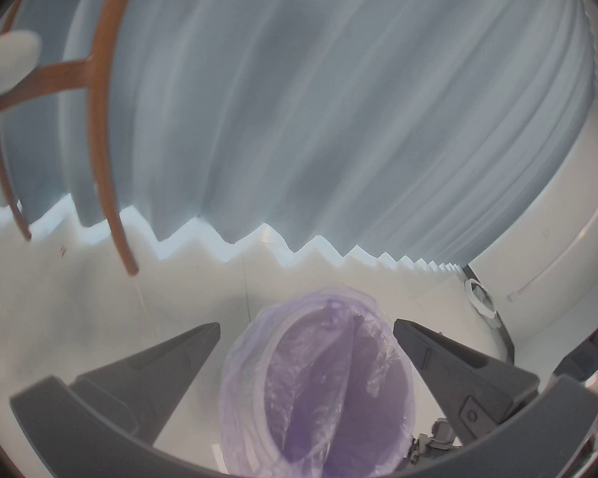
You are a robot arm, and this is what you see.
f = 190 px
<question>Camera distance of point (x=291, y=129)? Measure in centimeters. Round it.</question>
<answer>The camera is separated from point (x=291, y=129) by 31 cm.</answer>
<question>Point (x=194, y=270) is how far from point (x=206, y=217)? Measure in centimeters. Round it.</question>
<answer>The segment joining point (x=206, y=217) and point (x=194, y=270) has a length of 14 cm.</answer>
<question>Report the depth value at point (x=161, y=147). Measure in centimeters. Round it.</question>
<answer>The distance between the lens and point (x=161, y=147) is 24 cm.</answer>
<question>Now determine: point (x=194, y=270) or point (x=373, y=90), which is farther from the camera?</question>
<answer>Out of point (x=194, y=270) and point (x=373, y=90), the one further from the camera is point (x=194, y=270).</answer>
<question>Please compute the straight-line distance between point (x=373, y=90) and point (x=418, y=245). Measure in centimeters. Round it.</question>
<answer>The straight-line distance between point (x=373, y=90) and point (x=418, y=245) is 81 cm.</answer>
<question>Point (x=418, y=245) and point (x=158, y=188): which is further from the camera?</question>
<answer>Of point (x=418, y=245) and point (x=158, y=188), the one farther from the camera is point (x=418, y=245).</answer>
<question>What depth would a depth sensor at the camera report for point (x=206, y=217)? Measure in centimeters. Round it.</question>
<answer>The scene depth at point (x=206, y=217) is 46 cm.</answer>
